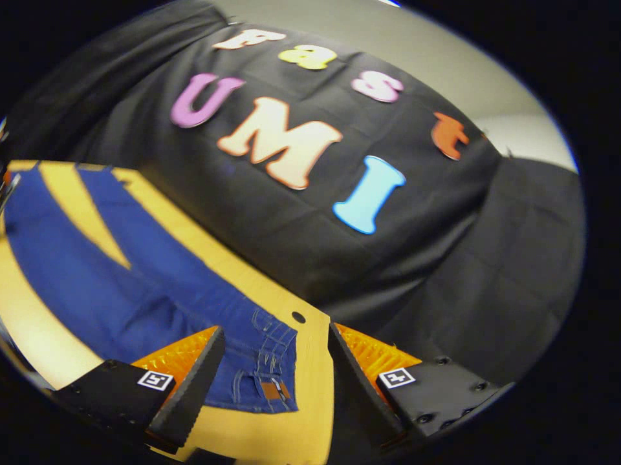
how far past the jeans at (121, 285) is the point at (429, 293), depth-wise My estimate is 0.435 meters.
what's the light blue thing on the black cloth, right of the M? a letter I
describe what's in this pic A two-fingered gripper with orange pads reaches toward blue jeans laid on a wooden table, with colorful letters spelling "Fast UMI" on a black cloth behind.
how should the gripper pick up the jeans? pinch a fold of the fabric
